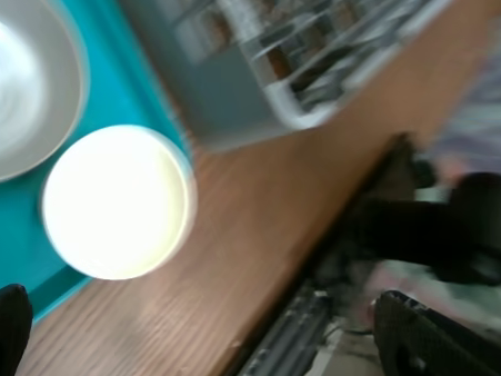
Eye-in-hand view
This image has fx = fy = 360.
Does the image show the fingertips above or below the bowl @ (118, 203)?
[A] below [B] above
[A]
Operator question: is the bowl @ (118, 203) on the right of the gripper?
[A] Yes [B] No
[B]
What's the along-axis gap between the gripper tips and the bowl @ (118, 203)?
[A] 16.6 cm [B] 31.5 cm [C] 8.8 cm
[C]
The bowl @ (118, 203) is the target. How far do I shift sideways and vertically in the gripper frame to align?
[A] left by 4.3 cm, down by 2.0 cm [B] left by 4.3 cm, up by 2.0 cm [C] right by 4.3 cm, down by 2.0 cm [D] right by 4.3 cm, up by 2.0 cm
[A]
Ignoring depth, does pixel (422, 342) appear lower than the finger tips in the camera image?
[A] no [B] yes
[B]
